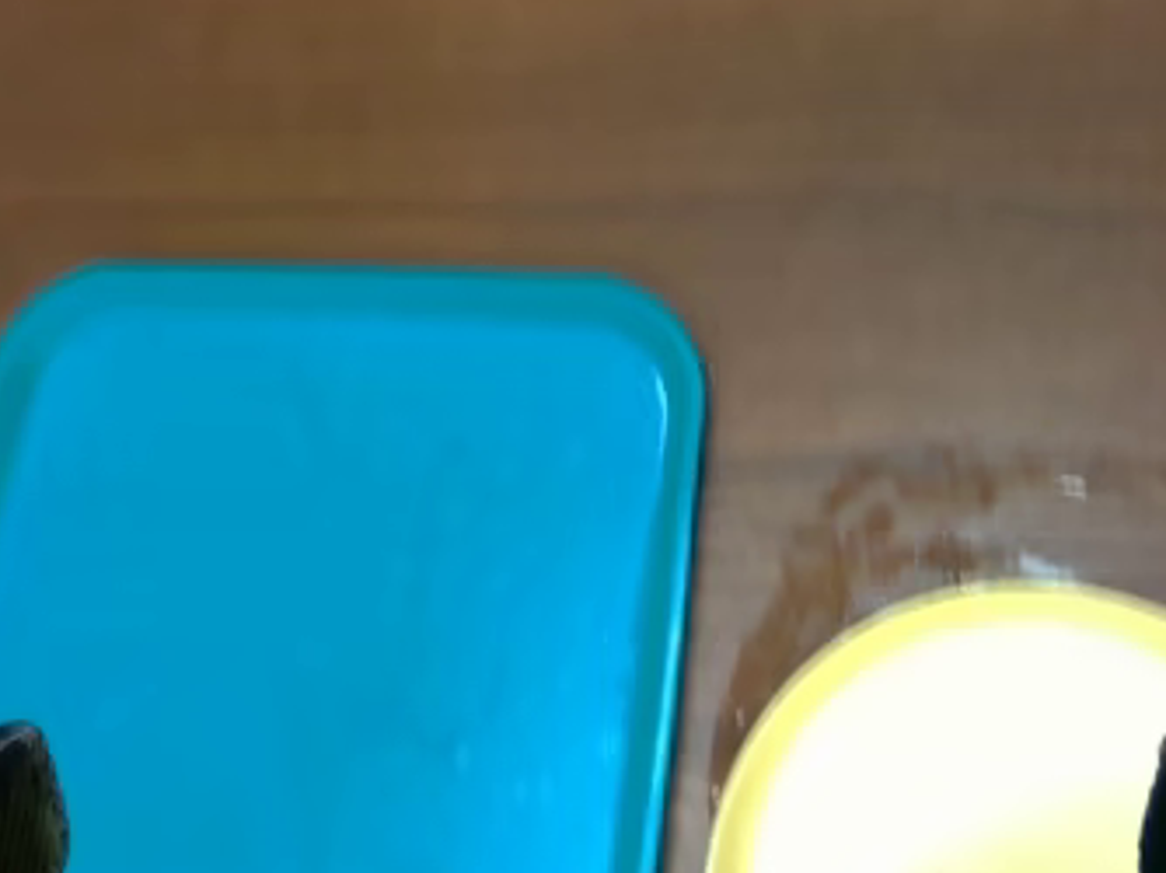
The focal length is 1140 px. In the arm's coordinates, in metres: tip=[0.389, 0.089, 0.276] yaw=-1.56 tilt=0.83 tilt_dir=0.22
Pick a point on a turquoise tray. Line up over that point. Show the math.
Turquoise tray: at (308, 553)
Spot straight below the gripper: (800, 811)
Gap right in the picture ≈ -0.177 m
Gap up in the picture ≈ 0.089 m
Picture right, in the arm's axes = (cos(yaw), sin(yaw)) = (cos(-1.56), sin(-1.56)) = (0.011, -1.000)
Picture up, in the arm's axes = (-sin(yaw), cos(yaw)) = (1.000, 0.011)
Move = gap right × picture right + gap up × picture up = -0.177 × (0.011, -1.000) + 0.089 × (1.000, 0.011) = (0.087, 0.178) m
New position = tip + move = (0.389, 0.089) + (0.087, 0.178) = (0.476, 0.267) m
Distance to move = √(0.087² + 0.178²) = 0.198 m
Lined up before moving (within 0.02 m)? 0.198 ≥ 0.02, so no
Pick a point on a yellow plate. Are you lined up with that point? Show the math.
Yellow plate: at (930, 818)
Spot straight below the gripper: (800, 811)
Gap right in the picture ≈ 0.037 m
Gap up in the picture ≈ -0.002 m
Picture right, in the arm's axes = (cos(yaw), sin(yaw)) = (cos(-1.56), sin(-1.56)) = (0.011, -1.000)
Picture up, in the arm's axes = (-sin(yaw), cos(yaw)) = (1.000, 0.011)
Move = gap right × picture right + gap up × picture up = 0.037 × (0.011, -1.000) + (-0.002) × (1.000, 0.011) = (-0.002, -0.037) m
New position = tip + move = (0.389, 0.089) + (-0.002, -0.037) = (0.387, 0.052) m
Distance to move = √((-0.002)² + (-0.037)²) = 0.037 m
Lined up (within 0.02 m)? 0.037 ≥ 0.02, so no
